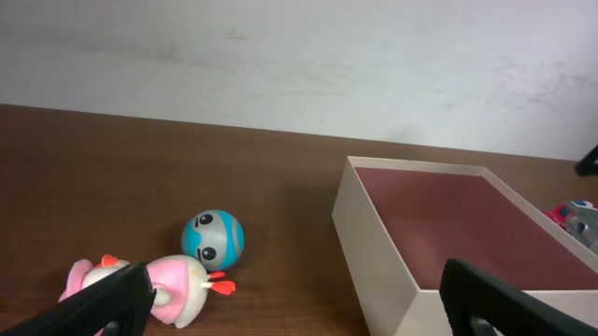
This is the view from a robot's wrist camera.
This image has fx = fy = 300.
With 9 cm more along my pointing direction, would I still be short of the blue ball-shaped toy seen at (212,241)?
yes

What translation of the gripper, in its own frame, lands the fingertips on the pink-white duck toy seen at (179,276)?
That's 9.2 cm to the left, 10.6 cm down and 10.2 cm forward.

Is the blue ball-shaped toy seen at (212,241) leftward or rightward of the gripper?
Left!

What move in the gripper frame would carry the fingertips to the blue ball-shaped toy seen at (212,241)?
The TCP reaches the blue ball-shaped toy seen at (212,241) after a tool-frame translation of 7.7 cm to the left, 10.5 cm down and 14.3 cm forward.

